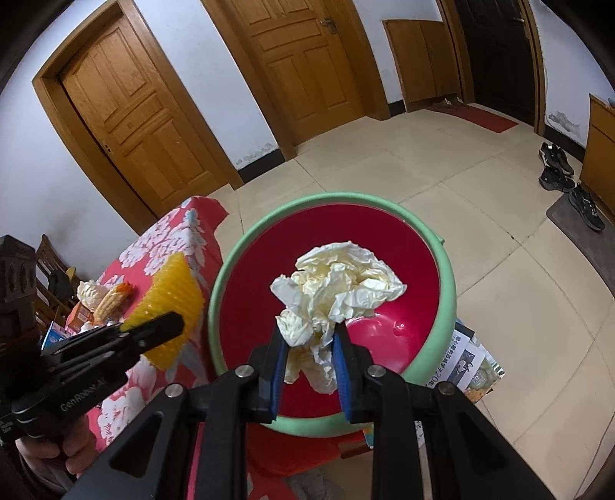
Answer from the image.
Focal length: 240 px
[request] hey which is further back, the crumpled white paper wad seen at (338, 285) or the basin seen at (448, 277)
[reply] the basin
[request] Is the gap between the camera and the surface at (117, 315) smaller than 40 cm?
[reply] yes
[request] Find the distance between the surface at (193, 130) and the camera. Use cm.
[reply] about 138.9 cm
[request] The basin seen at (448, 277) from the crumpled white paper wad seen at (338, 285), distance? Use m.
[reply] about 0.097 m
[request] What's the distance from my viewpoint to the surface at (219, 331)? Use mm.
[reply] about 234 mm
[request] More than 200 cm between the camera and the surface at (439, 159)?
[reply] no
